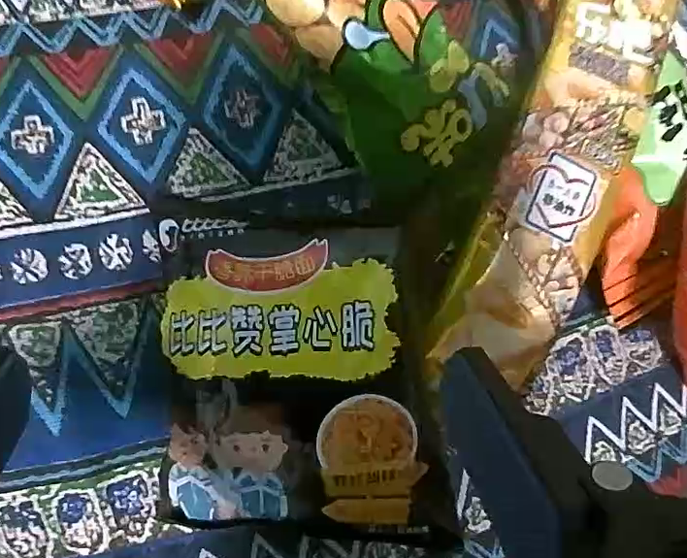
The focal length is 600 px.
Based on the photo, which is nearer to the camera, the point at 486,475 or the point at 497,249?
the point at 486,475

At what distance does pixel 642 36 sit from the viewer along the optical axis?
0.533ft

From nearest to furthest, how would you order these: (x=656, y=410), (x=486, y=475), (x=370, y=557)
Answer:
(x=486, y=475) < (x=370, y=557) < (x=656, y=410)

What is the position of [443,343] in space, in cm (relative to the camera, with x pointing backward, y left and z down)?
(-17.7, -3.0, 1.9)

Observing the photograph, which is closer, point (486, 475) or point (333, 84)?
point (486, 475)

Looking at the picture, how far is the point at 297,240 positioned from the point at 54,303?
0.250ft

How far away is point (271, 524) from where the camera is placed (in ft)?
0.505

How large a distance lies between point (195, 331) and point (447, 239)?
8.0 cm

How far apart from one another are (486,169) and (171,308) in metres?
0.105

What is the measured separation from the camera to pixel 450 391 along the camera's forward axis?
0.112 m

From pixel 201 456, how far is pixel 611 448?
0.493ft

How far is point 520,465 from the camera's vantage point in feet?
0.279

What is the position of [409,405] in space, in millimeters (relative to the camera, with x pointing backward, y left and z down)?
(-148, -17, 32)

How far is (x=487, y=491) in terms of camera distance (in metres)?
0.094

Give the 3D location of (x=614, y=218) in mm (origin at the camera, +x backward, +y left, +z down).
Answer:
(-189, -94, -17)

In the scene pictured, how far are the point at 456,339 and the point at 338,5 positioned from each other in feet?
0.332

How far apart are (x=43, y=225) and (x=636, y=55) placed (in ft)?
0.632

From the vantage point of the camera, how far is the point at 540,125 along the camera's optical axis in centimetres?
16.6

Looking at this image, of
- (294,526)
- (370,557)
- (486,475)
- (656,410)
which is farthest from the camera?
(656,410)

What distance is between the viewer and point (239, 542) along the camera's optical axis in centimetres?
17.5

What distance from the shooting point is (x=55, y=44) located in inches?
6.65

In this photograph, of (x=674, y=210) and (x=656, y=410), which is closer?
(x=674, y=210)

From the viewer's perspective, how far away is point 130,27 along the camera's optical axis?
7.05 inches
